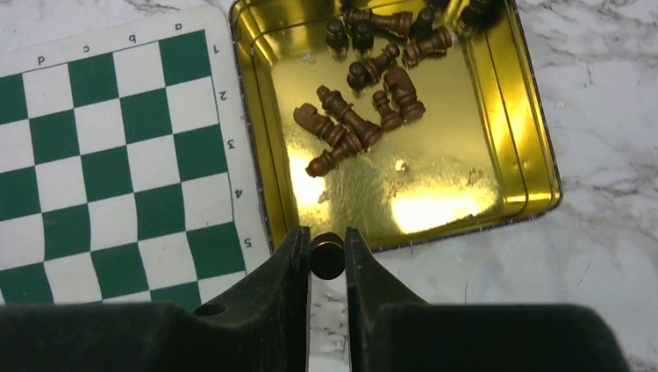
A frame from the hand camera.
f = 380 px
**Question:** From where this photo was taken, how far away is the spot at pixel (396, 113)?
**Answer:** 26 cm.

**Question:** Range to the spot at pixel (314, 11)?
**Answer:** 27 cm.

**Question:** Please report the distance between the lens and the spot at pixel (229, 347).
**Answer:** 5 cm.

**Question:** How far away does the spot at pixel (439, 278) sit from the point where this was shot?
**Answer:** 27 cm.

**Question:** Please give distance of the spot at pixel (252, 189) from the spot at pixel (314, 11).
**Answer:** 13 cm.

